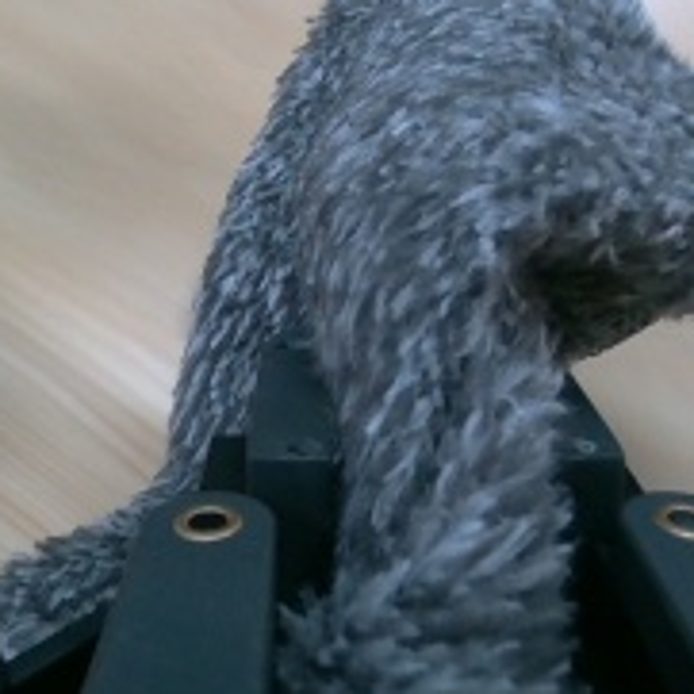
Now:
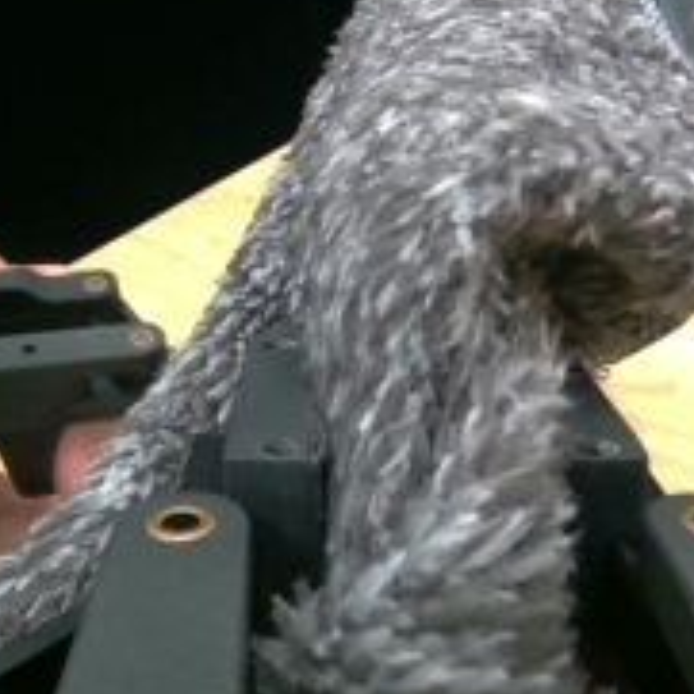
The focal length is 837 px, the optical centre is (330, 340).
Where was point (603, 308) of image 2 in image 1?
on the gripper
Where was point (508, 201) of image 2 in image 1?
moved
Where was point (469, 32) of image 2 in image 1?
moved
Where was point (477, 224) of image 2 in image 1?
moved
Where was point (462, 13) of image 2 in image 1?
moved
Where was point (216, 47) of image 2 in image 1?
out of view
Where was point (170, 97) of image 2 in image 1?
out of view
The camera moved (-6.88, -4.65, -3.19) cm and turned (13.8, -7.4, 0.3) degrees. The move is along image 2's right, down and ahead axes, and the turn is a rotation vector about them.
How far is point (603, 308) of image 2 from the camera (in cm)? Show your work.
Match in image 1: it moves with the camera, so can't triangulate
Estimated depth ≈ 8.5 cm
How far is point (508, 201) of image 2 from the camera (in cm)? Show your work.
Match in image 1: it moved, so can't triangulate
Estimated depth ≈ 7.2 cm
